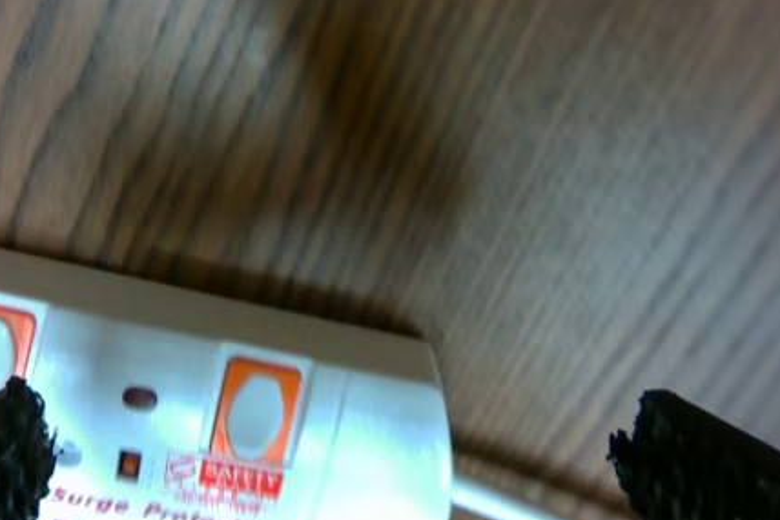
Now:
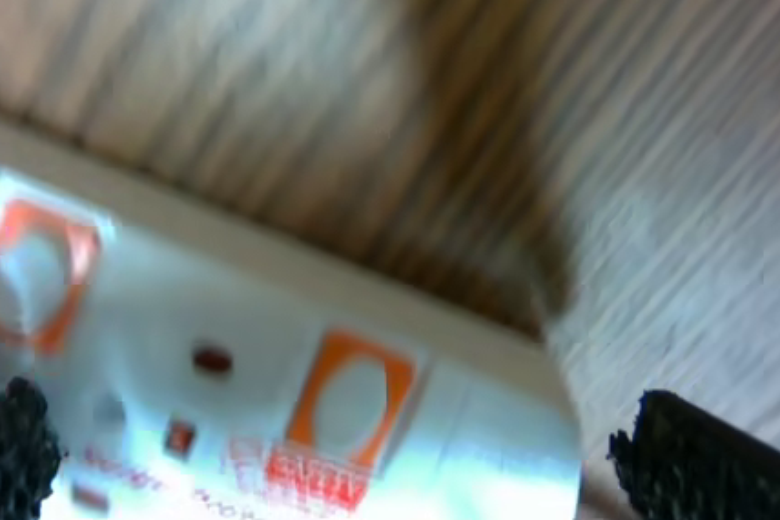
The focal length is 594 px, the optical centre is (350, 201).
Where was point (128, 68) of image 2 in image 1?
[40, 180]
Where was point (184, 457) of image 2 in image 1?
[135, 479]
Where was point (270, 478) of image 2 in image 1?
[205, 485]
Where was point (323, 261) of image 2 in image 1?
[224, 304]
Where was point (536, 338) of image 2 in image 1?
[413, 335]
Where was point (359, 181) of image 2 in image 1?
[241, 235]
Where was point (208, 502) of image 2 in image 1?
[162, 513]
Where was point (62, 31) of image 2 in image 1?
out of view
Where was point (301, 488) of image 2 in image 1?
[232, 488]
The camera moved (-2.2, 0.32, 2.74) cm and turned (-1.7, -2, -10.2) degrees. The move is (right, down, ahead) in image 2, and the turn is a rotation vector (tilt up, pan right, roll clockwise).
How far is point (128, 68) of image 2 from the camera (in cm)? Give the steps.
Same point in image 1: (40, 180)
Lens distortion: small
Without the rotation = (40, 180) rotated by (1.7, 2, 10.2) degrees = (75, 111)
Parallax in x = 75 − 128 = -53 px
Pixels from centre = 75 − 350 = -275 px
Depth = (focal length × move right − pixels from centre × move ahead) ÷ parallax = (594 × (-2.2) − (-275) × 2.74) ÷ (-53) = (-1306.8 − (-753.5)) ÷ (-53) = -553.3 ÷ (-53) = 10.4 cm
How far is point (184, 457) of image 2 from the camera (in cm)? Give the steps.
Same point in image 1: (135, 479)
Lens distortion: small
Without the rotation = (135, 479) rotated by (1.7, 2, 10.2) degrees = (118, 415)
Parallax in x = 118 − 184 = -66 px
Pixels from centre = 118 − 350 = -232 px
Depth = (focal length × move right − pixels from centre × move ahead) ÷ parallax = (594 × (-2.2) − (-232) × 2.74) ÷ (-66) = (-1306.8 − (-635.68)) ÷ (-66) = -671.12 ÷ (-66) = 10.2 cm
